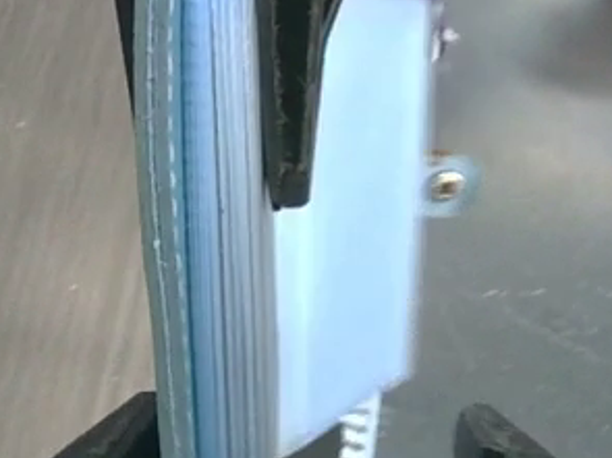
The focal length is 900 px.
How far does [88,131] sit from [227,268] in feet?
1.388

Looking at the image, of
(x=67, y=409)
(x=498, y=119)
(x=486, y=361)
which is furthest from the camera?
(x=498, y=119)

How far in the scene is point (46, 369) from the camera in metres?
0.451

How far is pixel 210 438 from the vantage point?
10.2 cm

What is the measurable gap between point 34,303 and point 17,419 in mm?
60

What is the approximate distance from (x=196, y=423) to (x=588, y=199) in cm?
63.9

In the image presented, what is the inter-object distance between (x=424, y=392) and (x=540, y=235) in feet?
0.558

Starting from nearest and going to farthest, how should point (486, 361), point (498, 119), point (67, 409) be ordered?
point (67, 409) < point (486, 361) < point (498, 119)

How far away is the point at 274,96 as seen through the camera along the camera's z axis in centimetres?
11.9

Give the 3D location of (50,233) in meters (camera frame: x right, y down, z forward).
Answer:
(-0.134, 0.003, 0.477)

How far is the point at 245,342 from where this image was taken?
4.26 inches

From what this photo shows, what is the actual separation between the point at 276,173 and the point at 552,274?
22.06 inches

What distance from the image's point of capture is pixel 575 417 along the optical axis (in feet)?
2.022

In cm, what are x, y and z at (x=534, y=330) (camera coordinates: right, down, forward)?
(16.0, 7.2, 62.3)

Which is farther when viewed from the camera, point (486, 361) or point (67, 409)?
point (486, 361)

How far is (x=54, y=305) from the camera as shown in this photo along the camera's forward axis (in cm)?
46.4

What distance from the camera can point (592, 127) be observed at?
0.727 m

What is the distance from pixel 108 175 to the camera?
50.5 cm

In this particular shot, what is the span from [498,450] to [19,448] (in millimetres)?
368

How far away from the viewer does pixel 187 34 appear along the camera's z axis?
0.101 meters

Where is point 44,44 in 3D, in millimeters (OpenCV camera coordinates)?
(-146, -102, 513)

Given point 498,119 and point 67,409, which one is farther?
point 498,119
